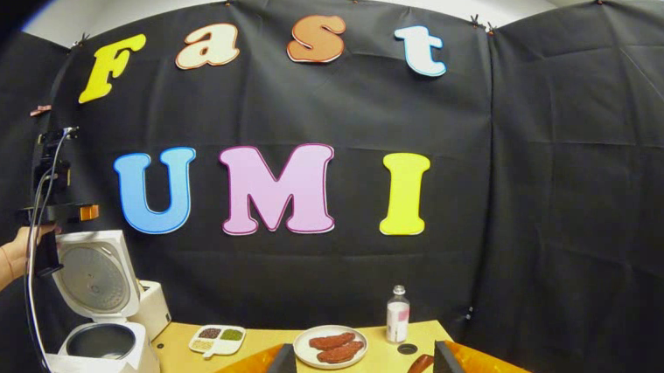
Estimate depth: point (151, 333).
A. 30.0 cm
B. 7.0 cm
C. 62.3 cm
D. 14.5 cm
C. 62.3 cm
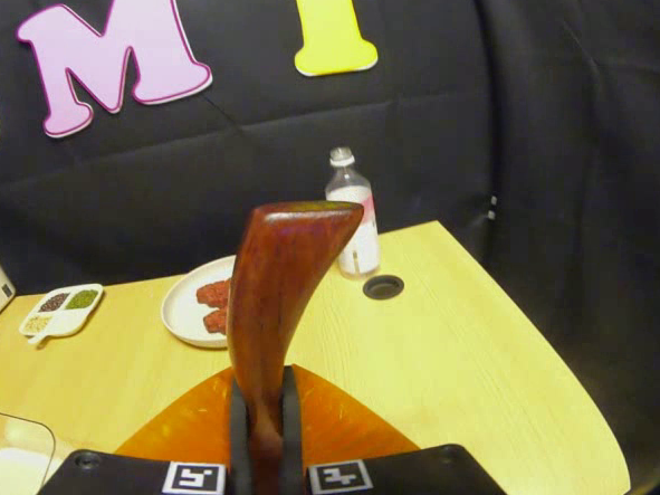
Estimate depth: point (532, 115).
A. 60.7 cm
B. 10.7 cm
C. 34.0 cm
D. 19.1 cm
A. 60.7 cm
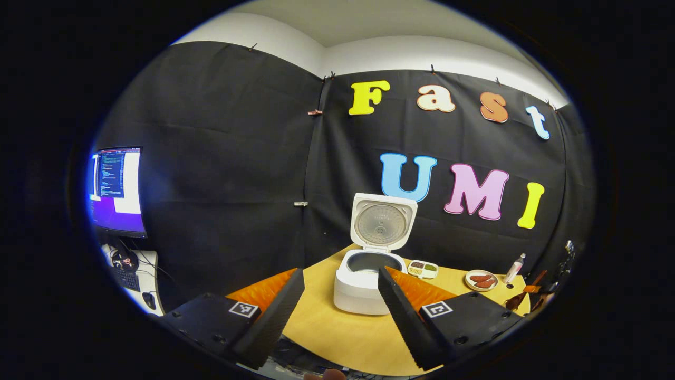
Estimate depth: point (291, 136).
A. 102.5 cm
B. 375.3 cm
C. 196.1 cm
A. 102.5 cm
